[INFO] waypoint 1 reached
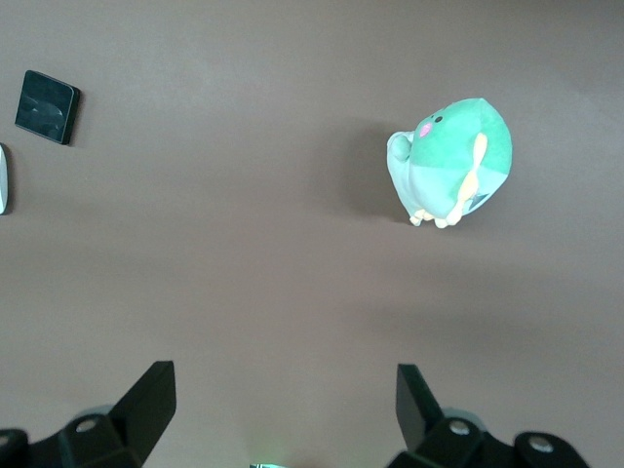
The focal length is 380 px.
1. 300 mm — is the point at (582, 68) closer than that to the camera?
No
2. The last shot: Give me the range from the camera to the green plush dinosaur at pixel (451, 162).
Maybe 377 mm.
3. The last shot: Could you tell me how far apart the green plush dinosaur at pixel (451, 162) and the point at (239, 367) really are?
About 459 mm apart.
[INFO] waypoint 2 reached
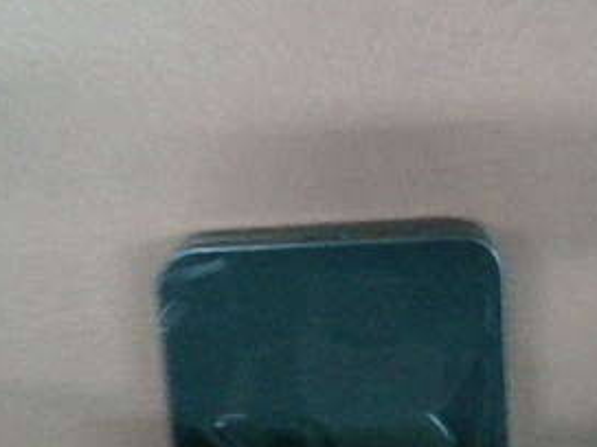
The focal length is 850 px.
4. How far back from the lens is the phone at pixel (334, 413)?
Roughly 188 mm from the viewpoint.
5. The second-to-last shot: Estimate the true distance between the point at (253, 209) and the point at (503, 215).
Close to 370 mm.
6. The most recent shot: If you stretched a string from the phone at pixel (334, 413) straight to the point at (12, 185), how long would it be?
My estimate is 89 mm.
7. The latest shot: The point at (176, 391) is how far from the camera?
I'd estimate 192 mm.
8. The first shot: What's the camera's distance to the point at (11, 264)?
Around 603 mm.
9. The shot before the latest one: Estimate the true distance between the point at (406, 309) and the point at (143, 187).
Roughly 444 mm.
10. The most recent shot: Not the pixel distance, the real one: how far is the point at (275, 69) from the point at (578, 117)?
I get 68 mm.
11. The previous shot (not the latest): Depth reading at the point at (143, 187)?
Somewhere near 570 mm.
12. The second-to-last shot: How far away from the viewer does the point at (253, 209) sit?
Around 569 mm.
